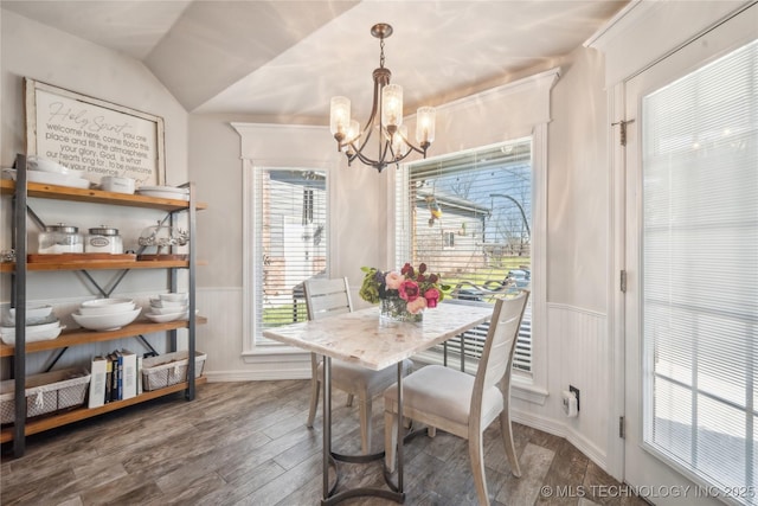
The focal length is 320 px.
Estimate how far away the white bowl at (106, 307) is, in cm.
212.9
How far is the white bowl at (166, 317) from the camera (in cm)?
241.8
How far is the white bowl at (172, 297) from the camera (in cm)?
250.8
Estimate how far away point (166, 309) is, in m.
2.434
